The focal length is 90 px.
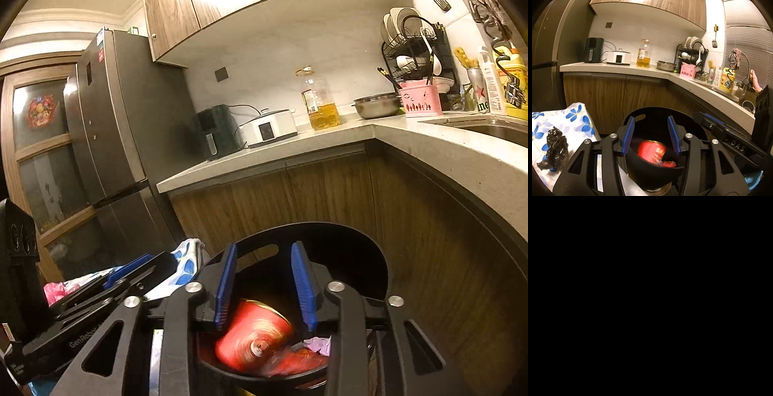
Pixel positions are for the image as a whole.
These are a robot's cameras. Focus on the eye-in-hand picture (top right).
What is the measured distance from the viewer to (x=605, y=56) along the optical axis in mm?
982

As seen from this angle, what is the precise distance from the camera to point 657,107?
1.029 ft

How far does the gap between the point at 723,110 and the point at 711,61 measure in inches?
31.02

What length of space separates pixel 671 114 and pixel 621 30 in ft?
4.037

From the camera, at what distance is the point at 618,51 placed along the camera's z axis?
0.795 metres

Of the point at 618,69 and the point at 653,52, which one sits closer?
the point at 618,69

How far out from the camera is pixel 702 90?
1.249 ft

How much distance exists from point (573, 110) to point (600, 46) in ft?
2.827

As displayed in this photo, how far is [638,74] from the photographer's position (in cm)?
68.9

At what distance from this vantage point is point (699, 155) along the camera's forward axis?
0.053 metres

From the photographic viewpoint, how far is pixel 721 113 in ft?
0.935

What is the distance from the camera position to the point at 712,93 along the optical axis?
1.057 feet

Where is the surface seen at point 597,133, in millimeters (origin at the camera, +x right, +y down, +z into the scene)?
(-178, 124, 244)

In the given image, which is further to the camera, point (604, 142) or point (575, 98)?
point (575, 98)

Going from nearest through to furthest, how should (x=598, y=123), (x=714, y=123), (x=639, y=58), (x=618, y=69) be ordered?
(x=714, y=123)
(x=618, y=69)
(x=598, y=123)
(x=639, y=58)

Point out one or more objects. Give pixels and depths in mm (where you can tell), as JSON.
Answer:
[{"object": "bin stand wood-grain cabinet doors", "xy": [616, 96], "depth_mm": 720}, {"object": "red cylindrical metal can", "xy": [652, 152]}, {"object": "smooth pale stone tabletop", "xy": [628, 68], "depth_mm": 653}, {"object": "crinkled black plastic bag", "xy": [555, 149]}, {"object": "round black plastic bin", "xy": [652, 170], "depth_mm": 118}, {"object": "steel bowl", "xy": [666, 65], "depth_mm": 1059}]

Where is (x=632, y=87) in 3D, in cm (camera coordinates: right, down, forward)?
(-15.6, -7.3, 72.7)

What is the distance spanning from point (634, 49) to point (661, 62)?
0.403 metres
